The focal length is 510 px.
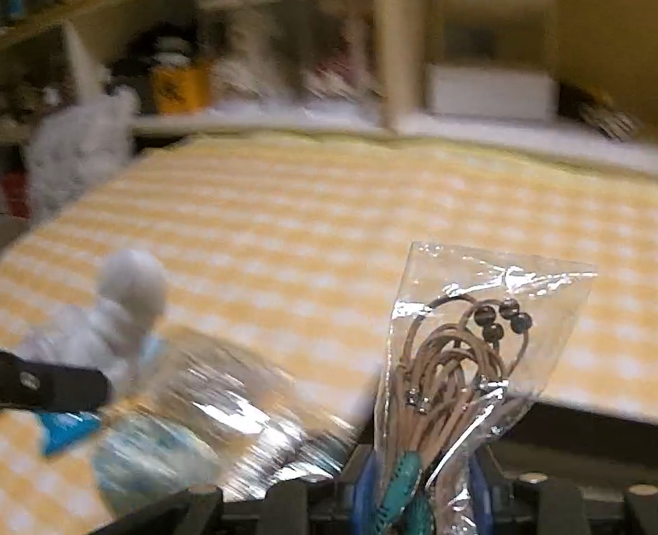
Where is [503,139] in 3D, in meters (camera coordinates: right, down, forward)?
(0.223, -0.174, 0.634)

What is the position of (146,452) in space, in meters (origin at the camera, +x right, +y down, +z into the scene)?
(-0.127, 0.118, 0.314)

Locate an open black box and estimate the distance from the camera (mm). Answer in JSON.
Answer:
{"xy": [616, 445], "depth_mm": 245}

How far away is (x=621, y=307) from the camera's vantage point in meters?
0.388

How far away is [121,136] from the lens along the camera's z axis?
2.828 feet

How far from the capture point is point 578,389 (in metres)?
0.330

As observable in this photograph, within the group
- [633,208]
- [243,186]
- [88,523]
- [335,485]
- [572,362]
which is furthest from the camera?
[243,186]

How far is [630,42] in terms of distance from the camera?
65.1 cm

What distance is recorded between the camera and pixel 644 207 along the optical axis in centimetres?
49.8

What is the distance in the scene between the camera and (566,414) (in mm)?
253

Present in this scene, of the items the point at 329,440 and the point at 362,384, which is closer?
the point at 329,440

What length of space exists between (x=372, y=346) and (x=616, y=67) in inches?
25.04

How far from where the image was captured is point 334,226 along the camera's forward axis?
546 millimetres

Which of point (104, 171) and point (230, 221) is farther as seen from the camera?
point (104, 171)

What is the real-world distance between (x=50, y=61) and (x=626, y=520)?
1686 mm

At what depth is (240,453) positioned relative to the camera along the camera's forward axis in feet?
1.127

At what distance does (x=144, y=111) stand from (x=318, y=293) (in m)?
0.710

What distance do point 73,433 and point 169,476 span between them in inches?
4.75
